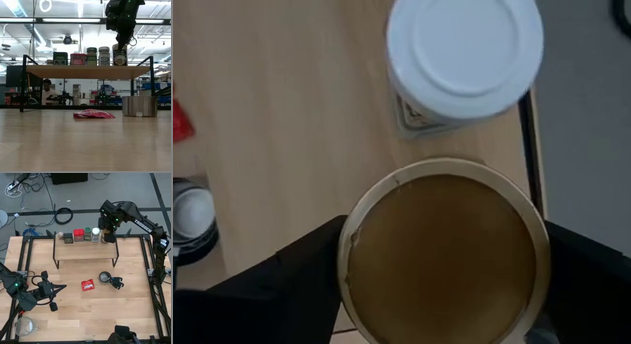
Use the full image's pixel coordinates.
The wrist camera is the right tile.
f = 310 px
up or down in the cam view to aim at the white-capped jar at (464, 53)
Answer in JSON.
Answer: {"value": "up"}
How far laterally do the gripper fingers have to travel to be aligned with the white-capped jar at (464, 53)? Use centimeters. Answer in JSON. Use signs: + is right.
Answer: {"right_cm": 0.5}
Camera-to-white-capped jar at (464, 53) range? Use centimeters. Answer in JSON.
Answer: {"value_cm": 8.6}
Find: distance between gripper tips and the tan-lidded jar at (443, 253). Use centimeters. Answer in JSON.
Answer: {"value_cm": 2.6}
